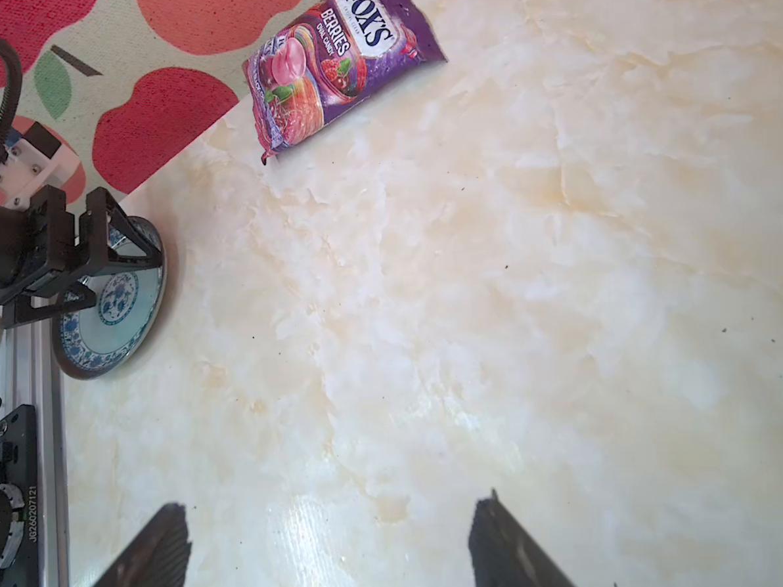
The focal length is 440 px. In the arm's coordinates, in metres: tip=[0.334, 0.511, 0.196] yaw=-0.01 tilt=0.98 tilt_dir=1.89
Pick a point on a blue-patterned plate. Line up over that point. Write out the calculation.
Blue-patterned plate: at (99, 333)
Spot straight below the gripper: (466, 504)
Offset right in the image ~ -0.323 m
Offset up in the image ~ 0.137 m
Image right, in the arm's axes = (cos(yaw), sin(yaw)) = (cos(-0.01), sin(-0.01)) = (1.000, -0.010)
Image up, in the arm's axes = (-sin(yaw), cos(yaw)) = (0.010, 1.000)
Move = offset right * image right + offset up * image up = -0.323 * (1.000, -0.010) + 0.137 * (0.010, 1.000) = (-0.322, 0.140) m
Target = tip + move = (0.334, 0.511) + (-0.322, 0.140) = (0.012, 0.651) m
Distance to move = sqrt((-0.322)**2 + 0.140**2) = 0.351 m
Lined up to begin with (within 0.02 m)? 0.351 >= 0.02, so no
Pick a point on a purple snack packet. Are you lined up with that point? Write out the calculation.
Purple snack packet: at (362, 38)
Spot straight below the gripper: (466, 504)
Offset right in the image ~ -0.031 m
Offset up in the image ~ 0.314 m
Image right, in the arm's axes = (cos(yaw), sin(yaw)) = (cos(-0.01), sin(-0.01)) = (1.000, -0.010)
Image up, in the arm's axes = (-sin(yaw), cos(yaw)) = (0.010, 1.000)
Move = offset right * image right + offset up * image up = -0.031 * (1.000, -0.010) + 0.314 * (0.010, 1.000) = (-0.028, 0.314) m
Target = tip + move = (0.334, 0.511) + (-0.028, 0.314) = (0.306, 0.825) m
Distance to move = sqrt((-0.028)**2 + 0.314**2) = 0.315 m
Lined up (within 0.02 m)? 0.315 >= 0.02, so no
